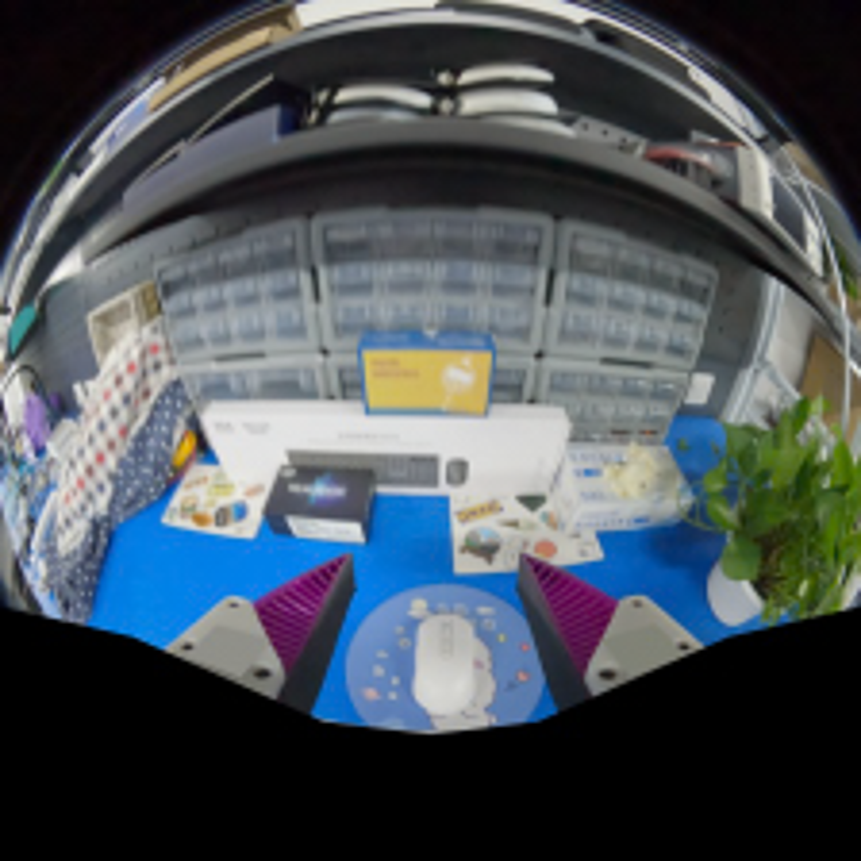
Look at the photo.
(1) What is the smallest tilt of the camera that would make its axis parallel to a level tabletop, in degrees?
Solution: Around 38°
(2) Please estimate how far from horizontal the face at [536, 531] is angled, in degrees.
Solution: Around 1°
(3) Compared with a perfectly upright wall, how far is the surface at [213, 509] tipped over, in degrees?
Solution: Around 89°
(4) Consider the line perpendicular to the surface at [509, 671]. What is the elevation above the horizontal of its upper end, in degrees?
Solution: Around 89°
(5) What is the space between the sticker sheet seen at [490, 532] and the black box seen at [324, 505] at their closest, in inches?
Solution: Around 4.2 inches
